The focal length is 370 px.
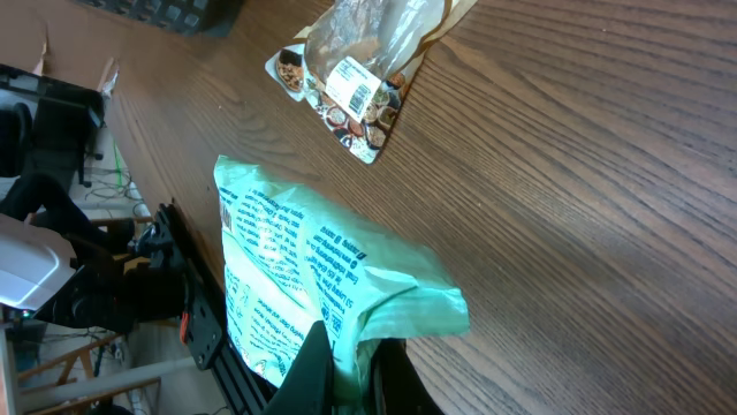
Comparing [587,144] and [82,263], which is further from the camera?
[82,263]

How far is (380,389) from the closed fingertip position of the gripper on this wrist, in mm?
25

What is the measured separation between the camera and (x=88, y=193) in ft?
10.594

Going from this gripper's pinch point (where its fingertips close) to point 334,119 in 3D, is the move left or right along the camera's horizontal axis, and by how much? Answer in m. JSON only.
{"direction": "left", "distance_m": 0.027}

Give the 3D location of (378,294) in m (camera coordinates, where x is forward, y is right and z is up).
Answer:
(0.079, 0.003, -0.019)

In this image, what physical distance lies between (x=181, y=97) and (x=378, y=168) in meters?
0.421

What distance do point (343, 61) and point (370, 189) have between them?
112mm

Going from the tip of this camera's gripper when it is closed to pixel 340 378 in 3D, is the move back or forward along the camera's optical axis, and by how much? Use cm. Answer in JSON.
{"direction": "back", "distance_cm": 1.7}

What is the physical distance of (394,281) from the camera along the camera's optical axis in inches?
3.22

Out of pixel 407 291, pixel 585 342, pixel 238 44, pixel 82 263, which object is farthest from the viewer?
pixel 238 44

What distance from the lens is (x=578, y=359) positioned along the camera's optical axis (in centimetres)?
21.9

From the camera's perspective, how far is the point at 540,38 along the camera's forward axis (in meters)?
0.248

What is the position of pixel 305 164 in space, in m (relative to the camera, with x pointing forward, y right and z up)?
(0.386, -0.061, 0.043)

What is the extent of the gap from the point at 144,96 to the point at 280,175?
1.466 ft

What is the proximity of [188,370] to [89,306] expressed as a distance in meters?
1.853

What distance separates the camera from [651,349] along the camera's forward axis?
0.651ft

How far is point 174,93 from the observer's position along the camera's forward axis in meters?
0.602

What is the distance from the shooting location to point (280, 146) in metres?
0.415

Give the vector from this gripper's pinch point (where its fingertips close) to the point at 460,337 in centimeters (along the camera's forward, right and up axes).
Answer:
(17.1, 6.8, -5.9)

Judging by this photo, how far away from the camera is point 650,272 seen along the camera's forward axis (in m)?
0.201

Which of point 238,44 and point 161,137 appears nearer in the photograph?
point 238,44

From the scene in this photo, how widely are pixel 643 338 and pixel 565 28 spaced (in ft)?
0.629

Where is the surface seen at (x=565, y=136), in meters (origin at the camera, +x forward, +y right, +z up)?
(0.233, 0.126, 0.043)

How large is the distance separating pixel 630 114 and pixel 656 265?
0.086m

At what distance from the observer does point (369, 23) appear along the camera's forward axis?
314 mm

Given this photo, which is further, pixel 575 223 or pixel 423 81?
pixel 423 81

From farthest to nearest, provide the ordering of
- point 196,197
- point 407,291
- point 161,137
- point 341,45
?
point 161,137 > point 196,197 > point 341,45 > point 407,291
